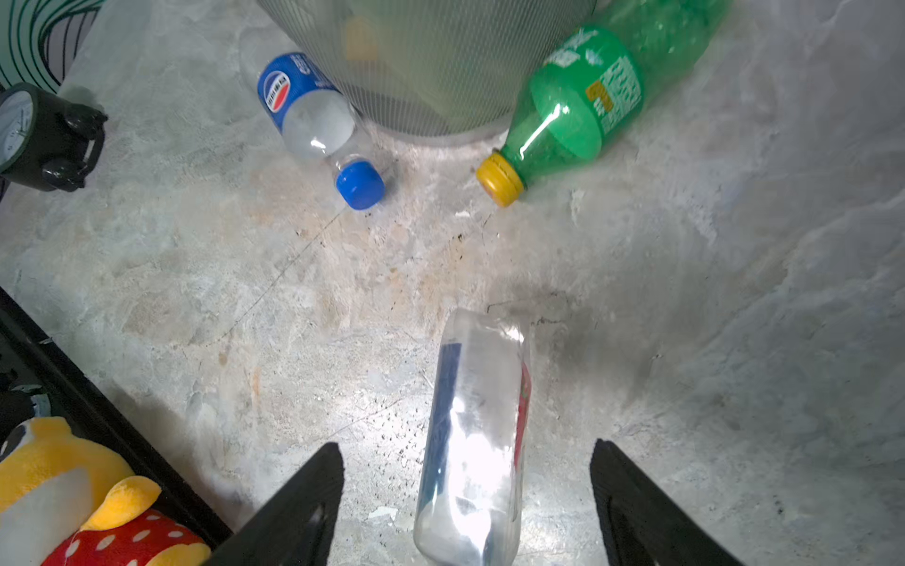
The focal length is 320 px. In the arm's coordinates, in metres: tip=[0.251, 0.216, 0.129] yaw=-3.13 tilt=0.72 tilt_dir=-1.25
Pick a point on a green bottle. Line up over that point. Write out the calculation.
Green bottle: at (642, 42)
Where the gripper would land: (493, 419)
Offset right in the picture ≈ 0.090 m
Offset up in the picture ≈ 0.193 m
Picture right, in the arm's axes = (cos(yaw), sin(yaw)) = (cos(-3.13), sin(-3.13)) = (-1.000, -0.012)
Picture up, in the arm's axes = (-sin(yaw), cos(yaw)) = (0.012, -1.000)
Move = offset right · picture right + offset up · picture up = 0.090 · (-1.000, -0.012) + 0.193 · (0.012, -1.000) = (-0.088, -0.194) m
Target = tip + move = (0.251, 0.216) + (-0.088, -0.194) = (0.163, 0.022) m
Distance to move = √((-0.088)² + (-0.194)²) = 0.213 m
Lined up before the move (within 0.02 m)? 0.213 ≥ 0.02, so no
